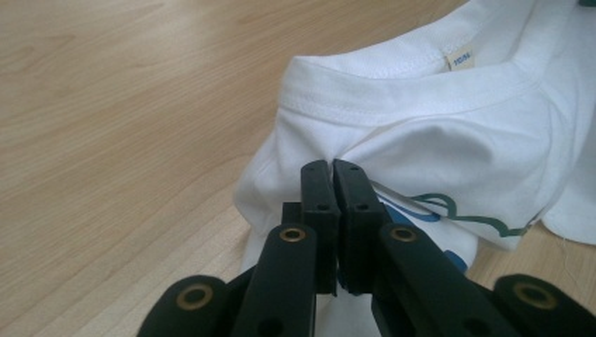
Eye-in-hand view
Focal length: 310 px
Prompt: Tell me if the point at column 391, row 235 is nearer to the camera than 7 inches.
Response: yep

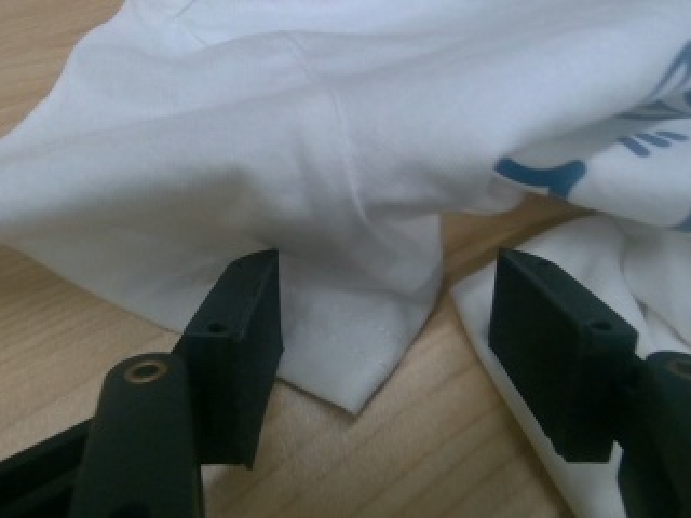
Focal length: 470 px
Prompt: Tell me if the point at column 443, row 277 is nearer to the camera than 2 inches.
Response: nope

